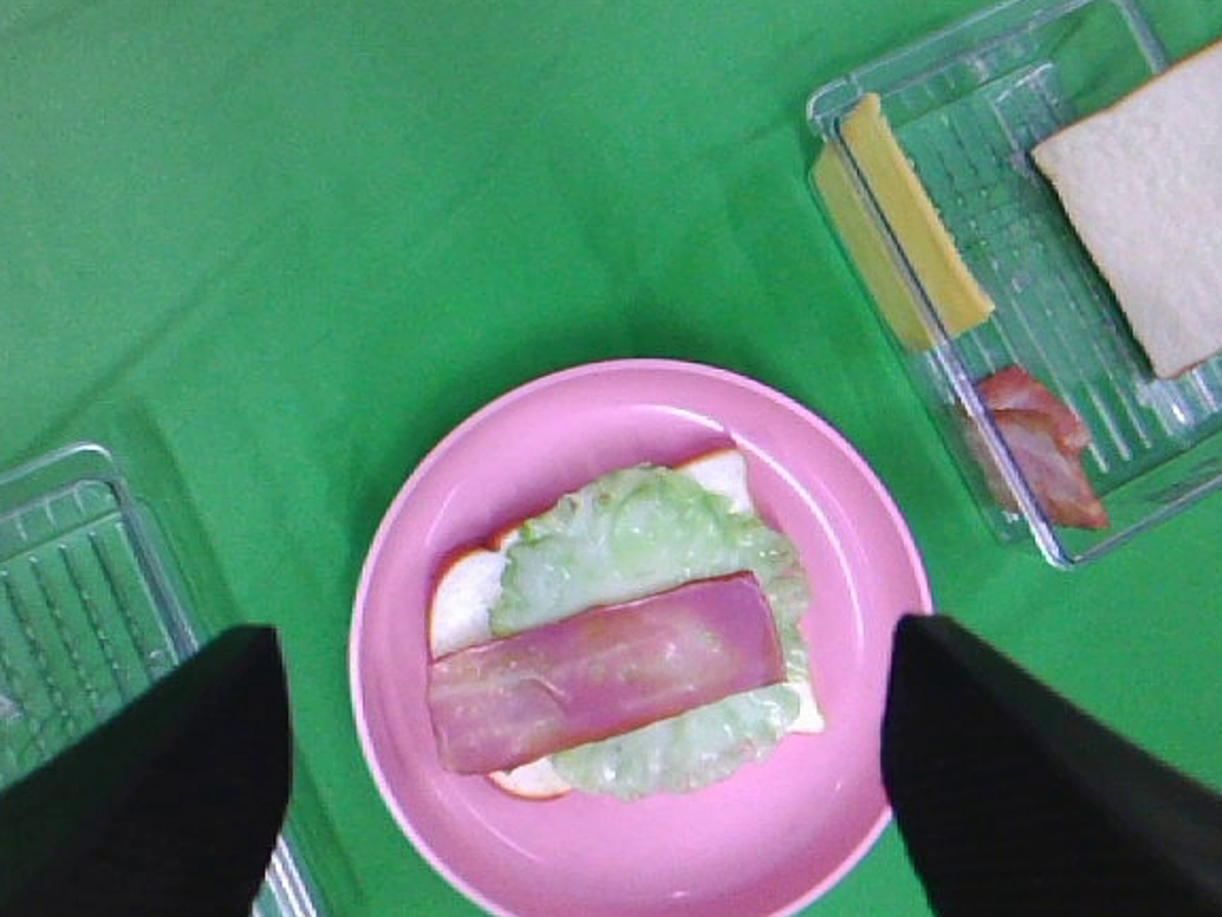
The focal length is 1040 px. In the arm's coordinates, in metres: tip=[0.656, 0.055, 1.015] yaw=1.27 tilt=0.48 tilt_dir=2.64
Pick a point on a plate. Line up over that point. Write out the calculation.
Plate: at (665, 873)
Spot straight below the gripper: (493, 580)
Gap right in the image ≈ 0.065 m
Gap up in the image ≈ -0.105 m
Image right, in the arm's axes = (cos(yaw), sin(yaw)) = (cos(1.27), sin(1.27)) = (0.296, 0.955)
Image up, in the arm's axes = (-sin(yaw), cos(yaw)) = (-0.955, 0.296)
Move = gap right * image right + gap up * image up = 0.065 * (0.296, 0.955) + (-0.105) * (-0.955, 0.296) = (0.120, 0.031) m
Target = tip + move = (0.656, 0.055) + (0.120, 0.031) = (0.776, 0.086) m
Distance to move = sqrt(0.120^2 + 0.031^2) = 0.124 m
Lined up before the move (within 0.02 m)? 0.124 >= 0.02, so no
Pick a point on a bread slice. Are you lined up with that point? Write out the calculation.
Bread slice: at (1161, 177)
Spot straight below the gripper: (493, 580)
Gap right in the image ≈ 0.245 m
Gap up in the image ≈ 0.153 m
Image right, in the arm's axes = (cos(yaw), sin(yaw)) = (cos(1.27), sin(1.27)) = (0.296, 0.955)
Image up, in the arm's axes = (-sin(yaw), cos(yaw)) = (-0.955, 0.296)
Move = gap right * image right + gap up * image up = 0.245 * (0.296, 0.955) + 0.153 * (-0.955, 0.296) = (-0.074, 0.279) m
Target = tip + move = (0.656, 0.055) + (-0.074, 0.279) = (0.582, 0.334) m
Distance to move = sqrt((-0.074)^2 + 0.279^2) = 0.289 m
Lined up (within 0.02 m)? 0.289 >= 0.02, so no
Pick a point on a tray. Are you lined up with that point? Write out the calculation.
Tray: at (1042, 60)
Spot straight below the gripper: (493, 580)
Gap right in the image ≈ 0.228 m
Gap up in the image ≈ 0.219 m
Image right, in the arm's axes = (cos(yaw), sin(yaw)) = (cos(1.27), sin(1.27)) = (0.296, 0.955)
Image up, in the arm's axes = (-sin(yaw), cos(yaw)) = (-0.955, 0.296)
Move = gap right * image right + gap up * image up = 0.228 * (0.296, 0.955) + 0.219 * (-0.955, 0.296) = (-0.142, 0.283) m
Target = tip + move = (0.656, 0.055) + (-0.142, 0.283) = (0.514, 0.338) m
Distance to move = sqrt((-0.142)^2 + 0.283^2) = 0.317 m
Lined up (within 0.02 m)? 0.317 >= 0.02, so no
